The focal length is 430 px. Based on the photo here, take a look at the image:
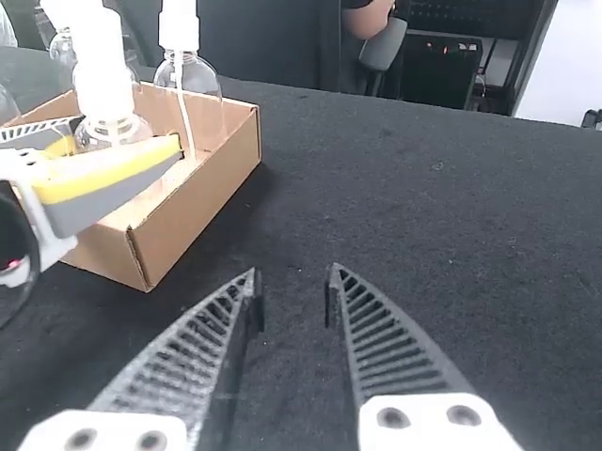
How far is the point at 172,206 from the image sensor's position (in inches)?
9.35

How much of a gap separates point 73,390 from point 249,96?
30.9 cm

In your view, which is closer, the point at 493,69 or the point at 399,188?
the point at 399,188

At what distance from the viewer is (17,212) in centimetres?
15.5

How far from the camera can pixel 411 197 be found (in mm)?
307

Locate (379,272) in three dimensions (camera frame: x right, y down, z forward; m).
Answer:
(0.051, 0.031, 0.255)

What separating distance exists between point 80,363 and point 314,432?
0.121 m

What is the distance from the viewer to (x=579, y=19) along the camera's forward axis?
1.193 m

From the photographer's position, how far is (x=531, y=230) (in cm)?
27.9

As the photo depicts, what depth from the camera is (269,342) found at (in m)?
0.221

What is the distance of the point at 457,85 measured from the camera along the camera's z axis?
1.071 metres

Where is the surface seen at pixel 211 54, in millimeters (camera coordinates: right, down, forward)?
(-128, -256, 655)

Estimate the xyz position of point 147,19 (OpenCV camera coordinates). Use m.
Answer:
(-0.224, -0.305, 0.648)

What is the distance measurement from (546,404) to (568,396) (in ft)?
0.041

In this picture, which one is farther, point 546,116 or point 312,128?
point 546,116

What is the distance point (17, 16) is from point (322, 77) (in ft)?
4.224

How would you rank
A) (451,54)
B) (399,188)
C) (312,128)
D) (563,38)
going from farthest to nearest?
(563,38)
(451,54)
(312,128)
(399,188)

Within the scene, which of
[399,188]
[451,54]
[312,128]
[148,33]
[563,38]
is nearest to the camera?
[399,188]

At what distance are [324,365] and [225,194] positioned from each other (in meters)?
0.133

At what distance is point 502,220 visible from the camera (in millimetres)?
287

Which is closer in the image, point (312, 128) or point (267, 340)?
point (267, 340)

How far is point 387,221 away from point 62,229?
195mm

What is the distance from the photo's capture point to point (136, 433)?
75 millimetres
